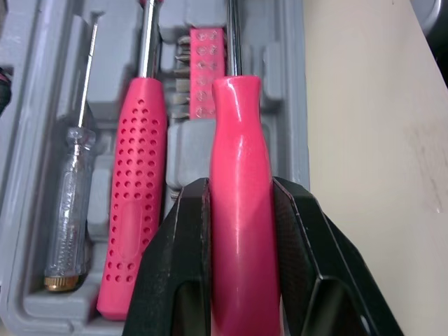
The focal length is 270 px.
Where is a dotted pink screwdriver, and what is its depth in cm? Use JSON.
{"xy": [132, 195], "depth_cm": 10.6}
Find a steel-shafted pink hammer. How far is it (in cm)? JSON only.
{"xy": [241, 140], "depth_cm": 9.0}
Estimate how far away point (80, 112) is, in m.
0.13
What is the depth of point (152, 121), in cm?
11.6
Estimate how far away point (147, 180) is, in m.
0.11
